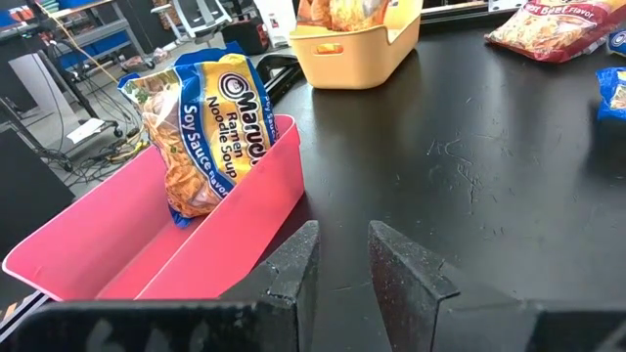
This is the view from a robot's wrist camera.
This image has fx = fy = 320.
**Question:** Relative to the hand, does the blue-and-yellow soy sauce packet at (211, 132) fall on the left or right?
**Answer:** Left

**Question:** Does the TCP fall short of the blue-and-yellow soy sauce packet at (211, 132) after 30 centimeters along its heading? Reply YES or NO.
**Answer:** NO

